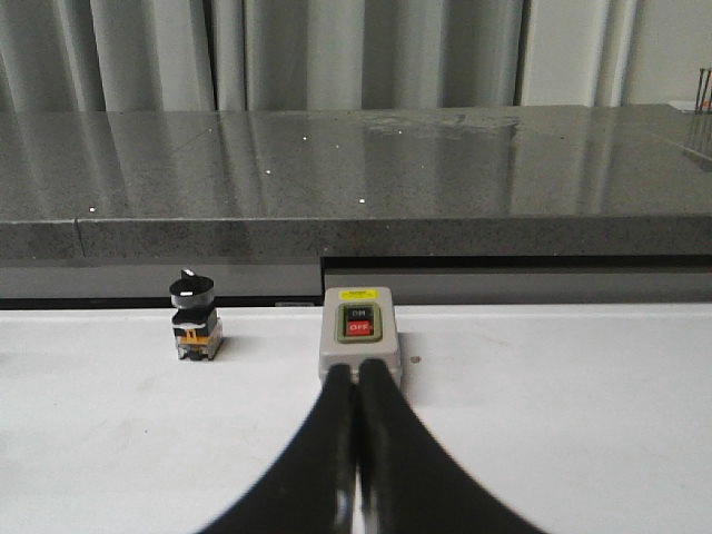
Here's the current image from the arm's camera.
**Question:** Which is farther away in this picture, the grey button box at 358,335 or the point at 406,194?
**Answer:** The point at 406,194.

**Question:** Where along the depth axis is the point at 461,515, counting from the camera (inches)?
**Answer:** 2.5 in.

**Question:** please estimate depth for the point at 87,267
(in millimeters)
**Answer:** 540 mm.

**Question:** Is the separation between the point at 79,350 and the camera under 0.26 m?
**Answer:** No.

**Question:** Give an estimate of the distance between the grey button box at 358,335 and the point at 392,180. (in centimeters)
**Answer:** 25.7 cm.

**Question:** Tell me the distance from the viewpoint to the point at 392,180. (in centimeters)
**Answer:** 61.1 cm.

